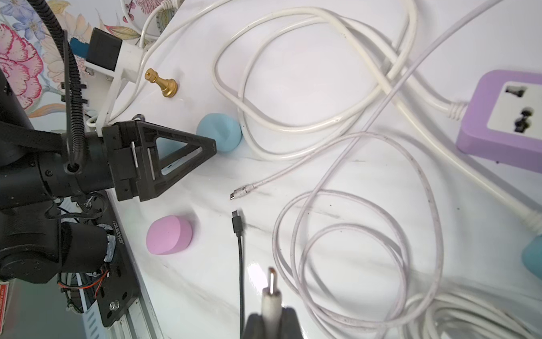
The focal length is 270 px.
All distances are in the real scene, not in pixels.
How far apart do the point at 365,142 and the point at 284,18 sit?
199 millimetres

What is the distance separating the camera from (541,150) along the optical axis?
16.9cm

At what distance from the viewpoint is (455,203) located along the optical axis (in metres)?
0.20

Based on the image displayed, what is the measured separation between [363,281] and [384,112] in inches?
5.48

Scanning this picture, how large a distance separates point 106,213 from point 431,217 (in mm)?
429

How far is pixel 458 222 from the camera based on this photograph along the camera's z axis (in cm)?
20.0

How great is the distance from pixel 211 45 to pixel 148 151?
0.811 ft

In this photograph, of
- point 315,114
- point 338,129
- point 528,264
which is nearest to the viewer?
point 528,264

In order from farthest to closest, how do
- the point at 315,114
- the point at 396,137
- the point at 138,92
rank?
1. the point at 138,92
2. the point at 315,114
3. the point at 396,137

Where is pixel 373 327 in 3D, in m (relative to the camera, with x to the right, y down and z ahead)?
(0.073, 0.105, 0.191)

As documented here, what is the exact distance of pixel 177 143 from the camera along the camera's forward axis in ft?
0.87

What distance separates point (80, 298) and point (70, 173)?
0.920 feet

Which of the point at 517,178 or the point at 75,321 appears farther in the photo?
the point at 75,321

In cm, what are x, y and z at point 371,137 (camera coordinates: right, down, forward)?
(9.1, -2.7, 25.0)

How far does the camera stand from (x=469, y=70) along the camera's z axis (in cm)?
22.8

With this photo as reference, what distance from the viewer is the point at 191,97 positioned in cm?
40.2

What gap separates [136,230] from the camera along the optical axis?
0.38m

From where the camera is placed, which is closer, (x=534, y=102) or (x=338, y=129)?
(x=534, y=102)

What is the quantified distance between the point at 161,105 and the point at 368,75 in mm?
322

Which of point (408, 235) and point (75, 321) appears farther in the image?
point (75, 321)

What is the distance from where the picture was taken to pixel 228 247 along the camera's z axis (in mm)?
291

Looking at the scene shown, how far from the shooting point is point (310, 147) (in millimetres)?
274

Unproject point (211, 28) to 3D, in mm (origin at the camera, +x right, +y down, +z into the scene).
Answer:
(-95, -205, 425)
